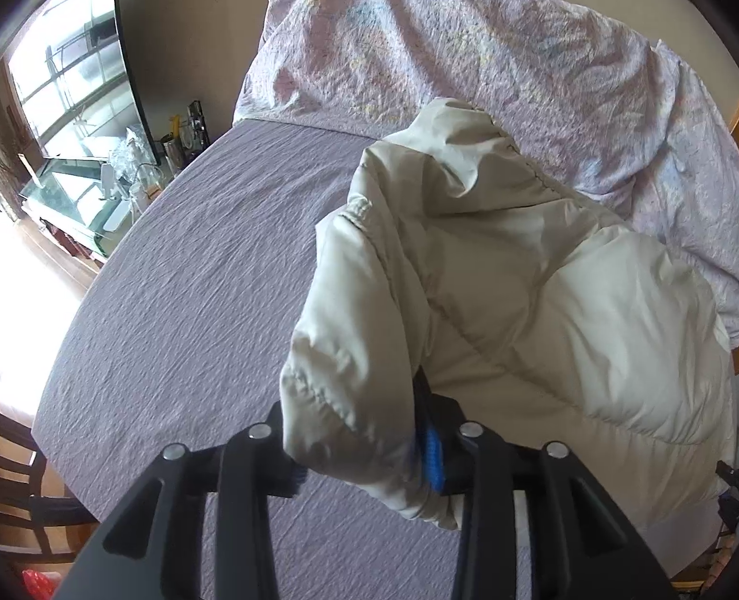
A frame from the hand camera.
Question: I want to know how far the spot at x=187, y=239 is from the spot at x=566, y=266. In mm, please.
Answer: 300mm

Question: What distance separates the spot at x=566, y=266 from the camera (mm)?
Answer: 175mm

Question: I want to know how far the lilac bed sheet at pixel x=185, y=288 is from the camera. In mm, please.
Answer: 194mm

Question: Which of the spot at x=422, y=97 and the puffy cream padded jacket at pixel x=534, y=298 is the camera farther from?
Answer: The spot at x=422, y=97

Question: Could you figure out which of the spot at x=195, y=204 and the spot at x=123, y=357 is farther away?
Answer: The spot at x=195, y=204

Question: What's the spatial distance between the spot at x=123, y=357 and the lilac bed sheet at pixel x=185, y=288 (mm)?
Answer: 75mm

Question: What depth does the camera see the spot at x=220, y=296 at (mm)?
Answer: 195mm

